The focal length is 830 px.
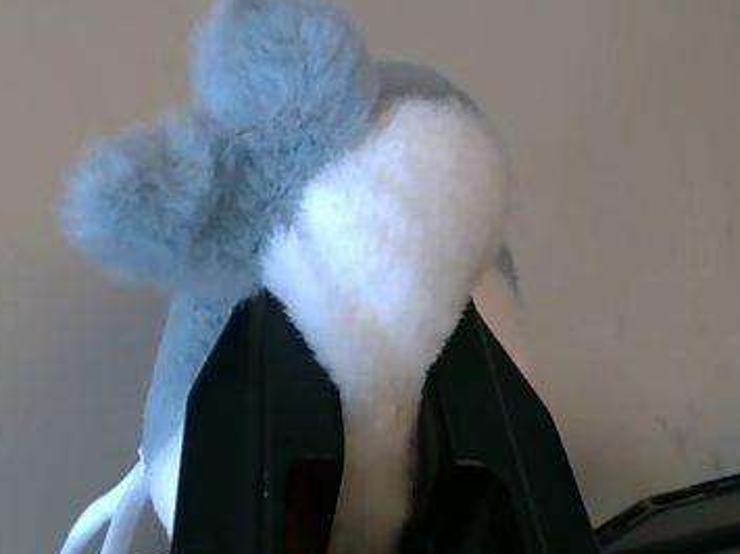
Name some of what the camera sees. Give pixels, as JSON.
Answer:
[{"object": "fluffy white-and-grey pouch", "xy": [322, 186]}]

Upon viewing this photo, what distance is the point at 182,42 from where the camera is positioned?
11.26 inches

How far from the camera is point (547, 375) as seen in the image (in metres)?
0.26

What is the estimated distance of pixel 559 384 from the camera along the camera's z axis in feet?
0.84

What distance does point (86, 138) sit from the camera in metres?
0.25

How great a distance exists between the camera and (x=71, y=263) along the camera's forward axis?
0.23 meters
